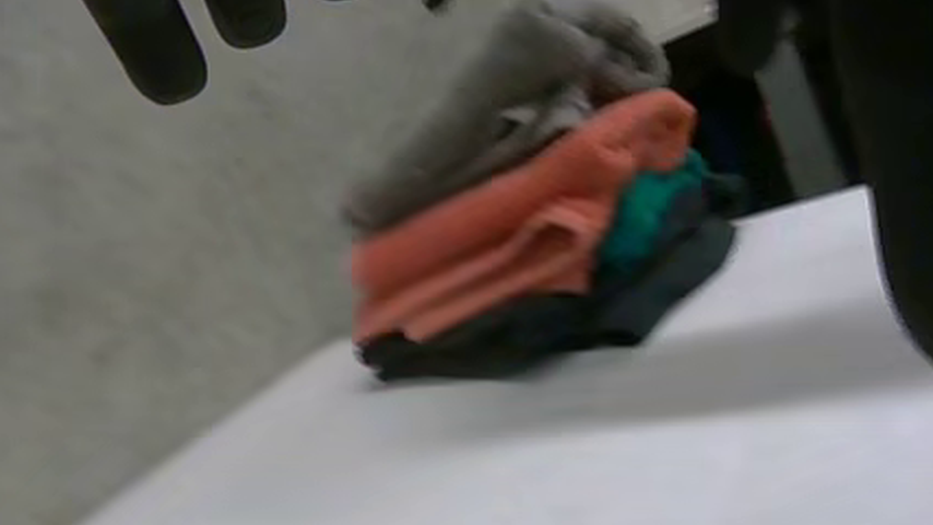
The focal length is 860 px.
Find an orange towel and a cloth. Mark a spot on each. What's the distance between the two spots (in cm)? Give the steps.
Orange towel: at (523, 230), depth ~ 50.2 cm
Cloth: at (547, 49), depth ~ 50.3 cm
Offset in the image plane ~ 10.8 cm
Depth offset = 50.3 - 50.2 = 0.1 cm
Total distance = sqrt(offset in the image plane**2 + depth offset**2) = sqrt(10.8**2 + 0.1**2) = 10.8 cm
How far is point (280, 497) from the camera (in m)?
0.510
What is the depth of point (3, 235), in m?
0.665
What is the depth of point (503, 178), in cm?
52.6
